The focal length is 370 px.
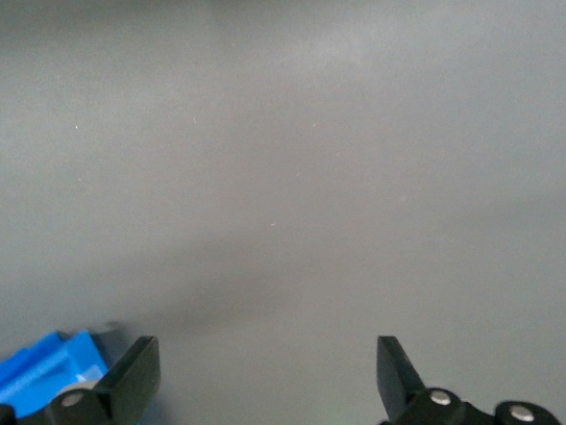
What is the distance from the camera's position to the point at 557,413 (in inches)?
24.83

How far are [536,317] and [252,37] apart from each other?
60.1 centimetres

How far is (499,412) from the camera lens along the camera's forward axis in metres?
0.096

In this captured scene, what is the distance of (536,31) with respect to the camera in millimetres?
480

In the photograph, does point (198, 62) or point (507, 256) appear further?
point (507, 256)

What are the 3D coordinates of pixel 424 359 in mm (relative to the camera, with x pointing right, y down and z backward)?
(229, 238, -595)

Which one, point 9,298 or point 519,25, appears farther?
point 9,298

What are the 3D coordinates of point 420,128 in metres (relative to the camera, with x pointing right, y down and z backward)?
(0.187, -0.114, -0.506)

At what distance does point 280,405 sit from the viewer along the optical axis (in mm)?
607

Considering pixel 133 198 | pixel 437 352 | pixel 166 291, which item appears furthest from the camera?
pixel 437 352

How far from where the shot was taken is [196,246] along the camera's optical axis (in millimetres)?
536

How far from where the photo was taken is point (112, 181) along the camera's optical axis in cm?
51.1

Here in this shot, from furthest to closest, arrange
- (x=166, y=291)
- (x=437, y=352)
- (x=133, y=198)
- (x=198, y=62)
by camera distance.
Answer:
(x=437, y=352) > (x=166, y=291) > (x=133, y=198) > (x=198, y=62)

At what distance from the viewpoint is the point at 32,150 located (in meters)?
0.498

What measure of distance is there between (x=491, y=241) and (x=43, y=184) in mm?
646

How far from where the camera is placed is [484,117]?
505 mm

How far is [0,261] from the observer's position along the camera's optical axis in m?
0.534

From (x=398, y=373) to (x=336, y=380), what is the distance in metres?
0.535

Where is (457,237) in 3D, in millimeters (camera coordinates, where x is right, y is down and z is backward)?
(258, 36, -545)

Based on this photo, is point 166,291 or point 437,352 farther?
point 437,352

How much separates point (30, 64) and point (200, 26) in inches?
8.75

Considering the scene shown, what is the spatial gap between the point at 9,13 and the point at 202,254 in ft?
1.257

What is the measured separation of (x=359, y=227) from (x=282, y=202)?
118 mm
